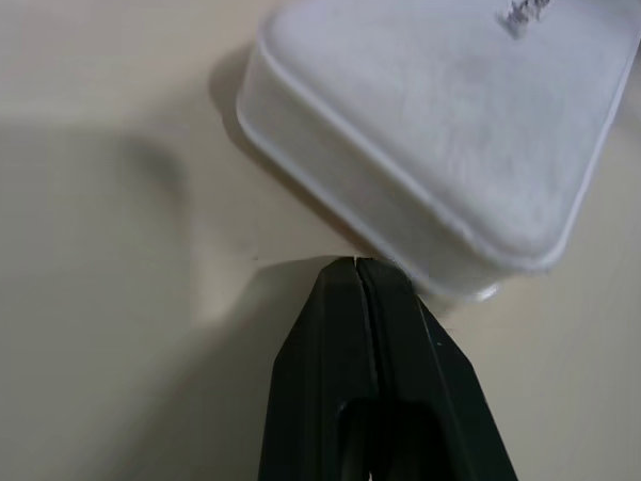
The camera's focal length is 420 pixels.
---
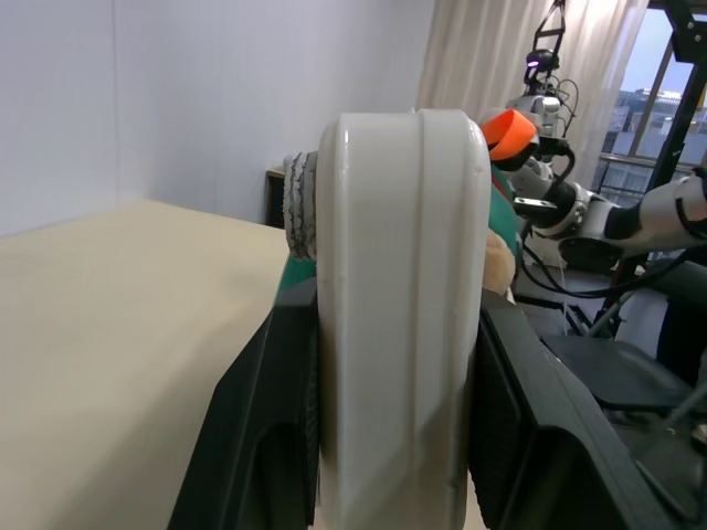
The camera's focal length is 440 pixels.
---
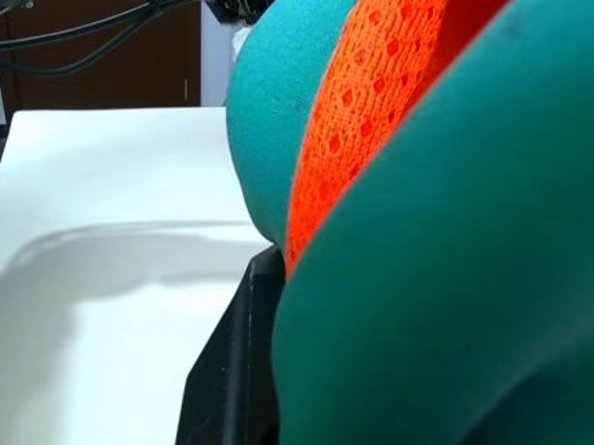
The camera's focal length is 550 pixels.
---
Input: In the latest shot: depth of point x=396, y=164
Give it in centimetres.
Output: 5.2 cm.
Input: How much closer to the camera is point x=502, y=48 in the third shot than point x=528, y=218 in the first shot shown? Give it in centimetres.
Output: 3.4 cm.
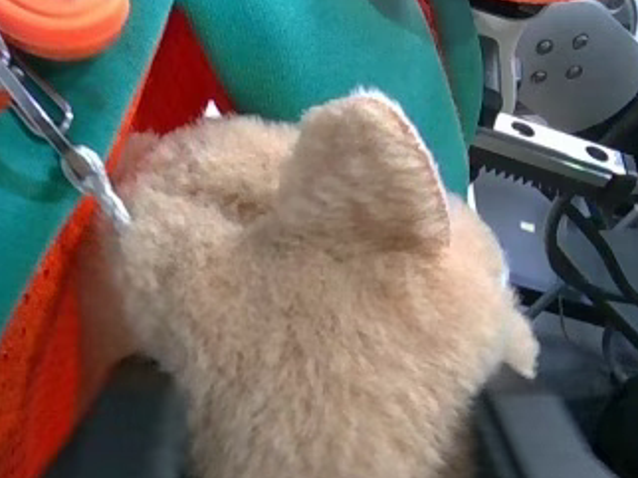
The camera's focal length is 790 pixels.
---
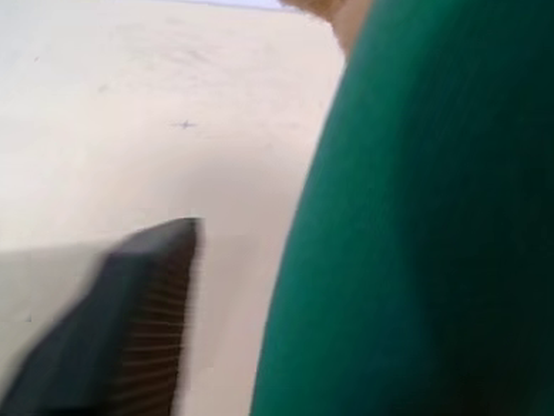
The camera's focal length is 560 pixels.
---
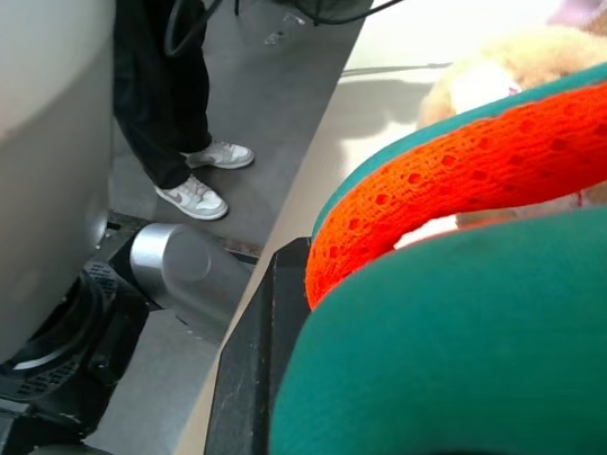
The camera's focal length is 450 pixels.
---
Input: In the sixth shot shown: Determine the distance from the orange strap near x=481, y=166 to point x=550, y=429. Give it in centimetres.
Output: 3.1 cm.
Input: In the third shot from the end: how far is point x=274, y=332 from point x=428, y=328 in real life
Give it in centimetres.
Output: 1.6 cm.
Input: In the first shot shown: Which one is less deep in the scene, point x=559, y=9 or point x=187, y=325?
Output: Point x=187, y=325.
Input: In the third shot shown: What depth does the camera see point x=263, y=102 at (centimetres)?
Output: 7.7 cm.
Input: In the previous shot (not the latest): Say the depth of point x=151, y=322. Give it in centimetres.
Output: 7.2 cm.
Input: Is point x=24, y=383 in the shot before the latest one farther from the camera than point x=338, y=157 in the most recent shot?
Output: No.
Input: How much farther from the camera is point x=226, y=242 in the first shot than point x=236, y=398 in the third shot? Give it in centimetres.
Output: 3.1 cm.
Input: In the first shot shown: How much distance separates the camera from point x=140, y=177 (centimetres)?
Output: 9.3 cm.
